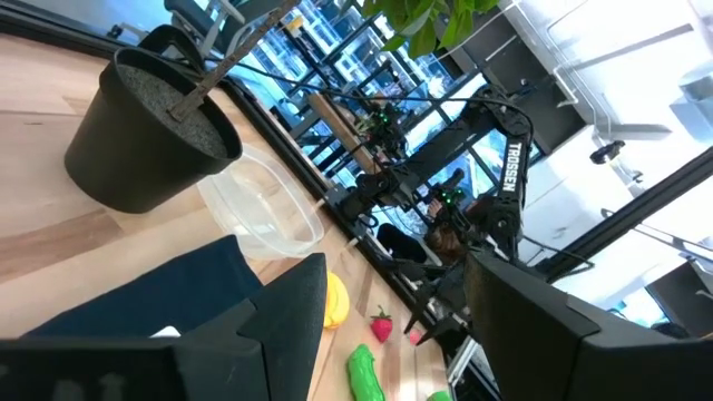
<question>Can you tell how far point <471, 52> is from the camera?</question>
<answer>441.1 centimetres.</answer>
<question>Say which is nearer to the lens: point <661, 185> or point <311, 235>.</question>
<answer>Point <311, 235>.</answer>
<question>Looking at this photo, what's the depth of point <115, 202>?</question>
<answer>29.7 centimetres.</answer>
<question>How far back from point <533, 310> is point <328, 66> along the optical axis?</question>
<answer>382.2 centimetres.</answer>
<question>How far is point <328, 66> located from point <661, 185>?</question>
<answer>362.3 centimetres.</answer>
